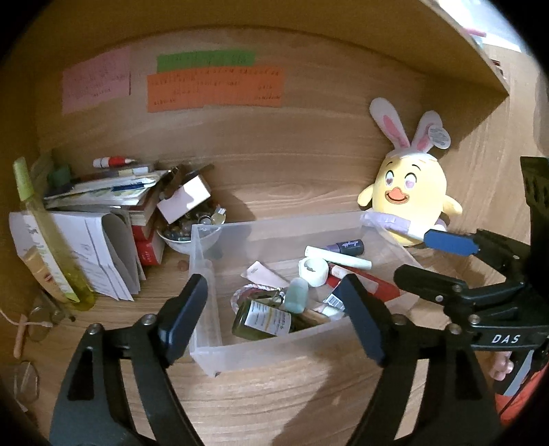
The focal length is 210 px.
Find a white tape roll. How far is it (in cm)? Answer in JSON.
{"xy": [313, 268], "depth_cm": 28.2}
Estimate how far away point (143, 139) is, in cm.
26.6
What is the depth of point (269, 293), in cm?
23.1
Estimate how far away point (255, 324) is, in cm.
17.4
